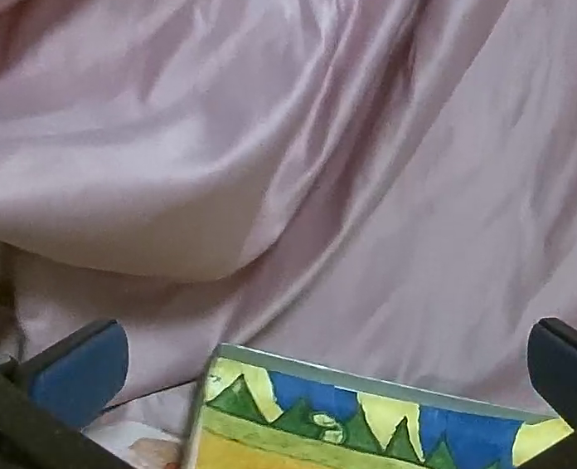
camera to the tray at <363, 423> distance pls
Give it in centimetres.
46.3 centimetres.
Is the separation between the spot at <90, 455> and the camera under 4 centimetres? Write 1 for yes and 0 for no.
0
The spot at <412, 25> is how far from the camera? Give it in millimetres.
419 millimetres.
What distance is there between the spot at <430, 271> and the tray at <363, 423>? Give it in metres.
0.160 metres.
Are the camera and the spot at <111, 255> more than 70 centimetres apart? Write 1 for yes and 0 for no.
0
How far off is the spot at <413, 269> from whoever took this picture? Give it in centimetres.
55.1 centimetres.
